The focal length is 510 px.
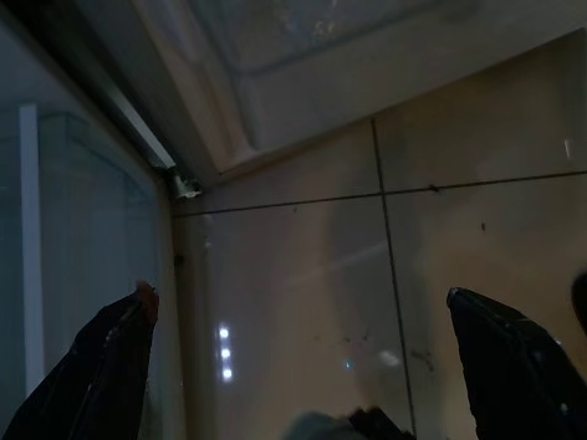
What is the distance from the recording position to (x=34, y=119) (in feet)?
1.017

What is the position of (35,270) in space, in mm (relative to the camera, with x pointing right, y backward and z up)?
(-153, -292, -30)

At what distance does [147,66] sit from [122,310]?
278 millimetres

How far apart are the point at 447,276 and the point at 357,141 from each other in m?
0.203

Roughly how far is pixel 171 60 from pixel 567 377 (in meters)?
0.311

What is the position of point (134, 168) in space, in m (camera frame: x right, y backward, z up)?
(-0.149, -0.474, 0.048)

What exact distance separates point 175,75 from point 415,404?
0.465m

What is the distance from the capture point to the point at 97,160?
0.391 m

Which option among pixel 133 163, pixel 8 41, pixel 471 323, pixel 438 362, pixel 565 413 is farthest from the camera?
pixel 438 362

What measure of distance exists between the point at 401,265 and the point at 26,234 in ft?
1.466

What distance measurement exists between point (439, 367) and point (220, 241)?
1.005ft

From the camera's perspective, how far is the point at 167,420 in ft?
1.686

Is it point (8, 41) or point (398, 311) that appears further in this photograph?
point (398, 311)

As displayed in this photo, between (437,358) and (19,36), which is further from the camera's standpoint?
(437,358)

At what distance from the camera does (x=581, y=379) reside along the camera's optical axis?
0.078 metres

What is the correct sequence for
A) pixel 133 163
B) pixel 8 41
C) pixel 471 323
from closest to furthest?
pixel 471 323 → pixel 8 41 → pixel 133 163

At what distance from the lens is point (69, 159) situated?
0.345m

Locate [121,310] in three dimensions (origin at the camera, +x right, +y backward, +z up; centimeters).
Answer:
(-3.2, -9.3, -1.7)

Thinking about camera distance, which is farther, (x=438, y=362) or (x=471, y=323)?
(x=438, y=362)

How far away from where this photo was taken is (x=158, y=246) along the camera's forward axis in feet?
1.754

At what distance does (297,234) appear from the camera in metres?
0.636

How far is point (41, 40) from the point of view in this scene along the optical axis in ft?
0.975

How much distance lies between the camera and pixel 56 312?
0.302 metres
